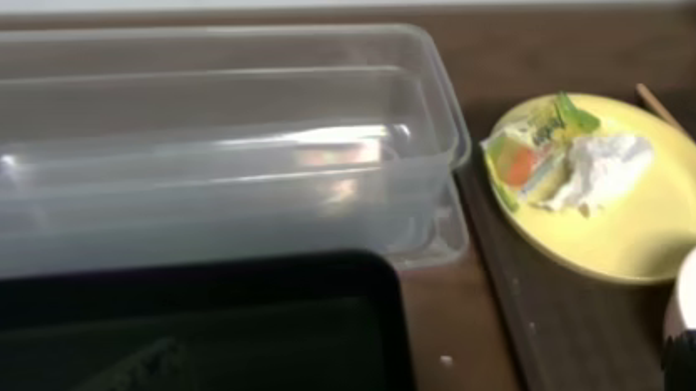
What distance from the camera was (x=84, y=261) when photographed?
32.6cm

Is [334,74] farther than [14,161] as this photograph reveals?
No

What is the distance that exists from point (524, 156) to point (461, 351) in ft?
0.507

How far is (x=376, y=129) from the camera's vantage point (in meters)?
0.437

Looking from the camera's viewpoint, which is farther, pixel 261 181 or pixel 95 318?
pixel 95 318

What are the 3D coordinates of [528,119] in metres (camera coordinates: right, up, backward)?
(0.143, 0.060, -0.415)

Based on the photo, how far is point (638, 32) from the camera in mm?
553

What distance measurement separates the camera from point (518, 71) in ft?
1.647

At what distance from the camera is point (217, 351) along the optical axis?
327 millimetres

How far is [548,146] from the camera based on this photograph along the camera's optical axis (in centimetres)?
39.9

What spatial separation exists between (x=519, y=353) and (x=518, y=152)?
0.490 ft

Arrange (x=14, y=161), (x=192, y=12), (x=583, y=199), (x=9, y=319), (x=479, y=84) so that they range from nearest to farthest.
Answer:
(x=9, y=319)
(x=583, y=199)
(x=14, y=161)
(x=479, y=84)
(x=192, y=12)

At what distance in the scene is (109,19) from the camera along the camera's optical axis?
54.9cm

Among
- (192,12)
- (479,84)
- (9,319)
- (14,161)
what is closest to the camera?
(9,319)

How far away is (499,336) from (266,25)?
0.375 meters

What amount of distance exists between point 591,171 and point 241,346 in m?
0.261

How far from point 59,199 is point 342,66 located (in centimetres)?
19.1

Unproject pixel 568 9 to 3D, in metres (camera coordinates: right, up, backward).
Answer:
(0.251, 0.213, -0.581)

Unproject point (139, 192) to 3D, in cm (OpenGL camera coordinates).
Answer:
(-9.9, 0.2, -27.8)

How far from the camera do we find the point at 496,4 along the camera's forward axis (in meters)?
0.581

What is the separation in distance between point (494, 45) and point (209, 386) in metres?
0.401

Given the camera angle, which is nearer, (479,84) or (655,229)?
(655,229)

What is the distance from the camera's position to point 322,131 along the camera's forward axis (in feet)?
1.431
